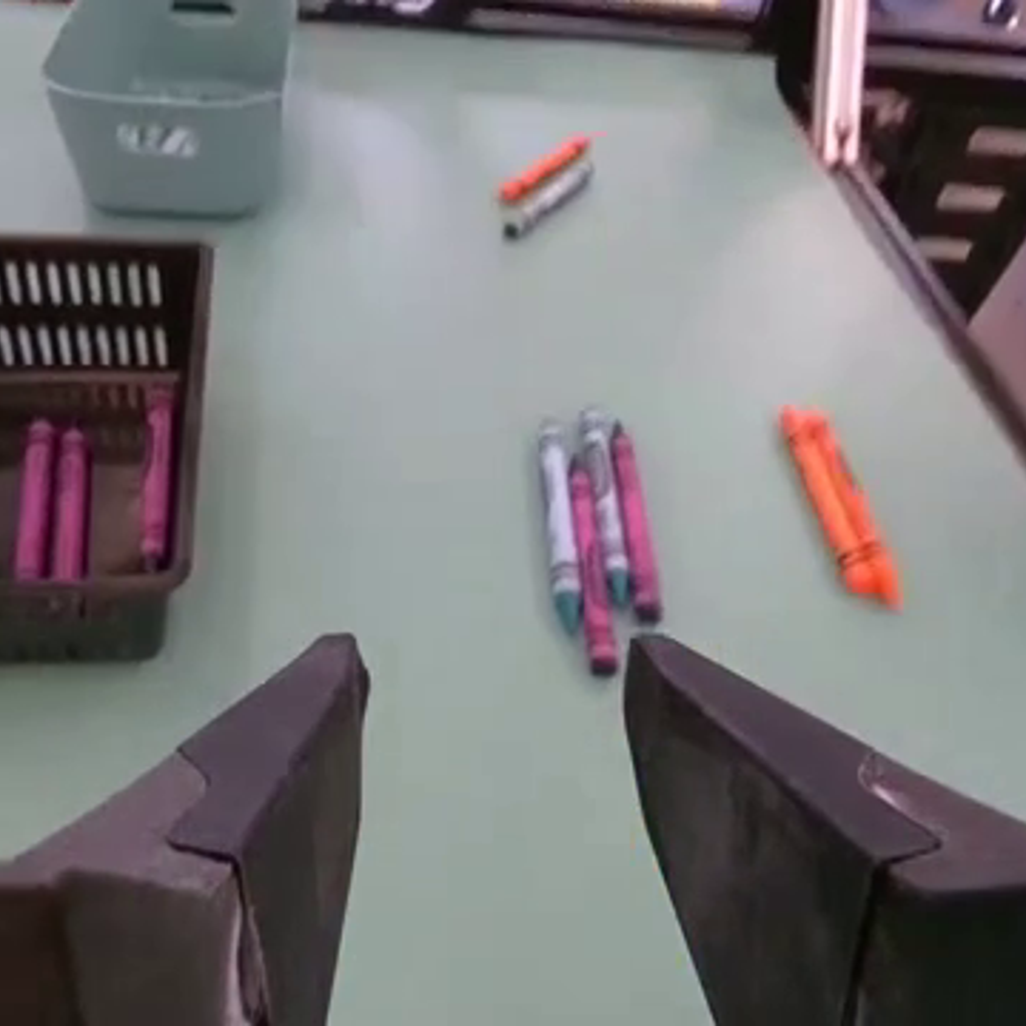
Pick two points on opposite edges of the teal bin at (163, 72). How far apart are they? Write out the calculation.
Real size ≈ 9.5 cm
Edge pixels: (52, 108), (280, 108)
Apparent size = 280 - 52 = 228 px
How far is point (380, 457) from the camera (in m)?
0.341
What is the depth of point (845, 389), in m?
0.392
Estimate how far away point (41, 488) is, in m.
0.304
